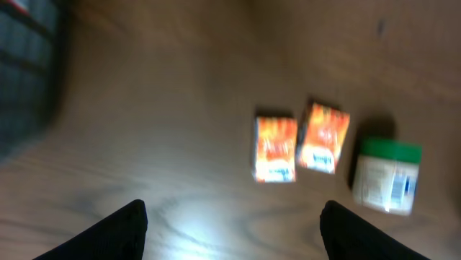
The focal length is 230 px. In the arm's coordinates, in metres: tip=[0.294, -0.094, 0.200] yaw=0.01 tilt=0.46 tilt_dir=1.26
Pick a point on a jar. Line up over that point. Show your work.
Jar: at (385, 177)
Going straight down, the gripper lands at: (205, 152)
Error right in the image ≈ 0.209 m
Error up in the image ≈ -0.024 m
Image right, in the arm's axes = (cos(yaw), sin(yaw)) = (cos(0.01), sin(0.01)) = (1.000, 0.010)
Image up, in the arm's axes = (-sin(yaw), cos(yaw)) = (-0.010, 1.000)
Move = error right × image right + error up × image up = 0.209 × (1.000, 0.010) + (-0.024) × (-0.010, 1.000) = (0.209, -0.022) m
Goal = tip + move = (0.294, -0.094) + (0.209, -0.022) = (0.503, -0.116) m
Length of the move = √(0.209² + (-0.022)²) = 0.210 m
Lined up already (within 0.02 m)? 0.210 ≥ 0.02, so no
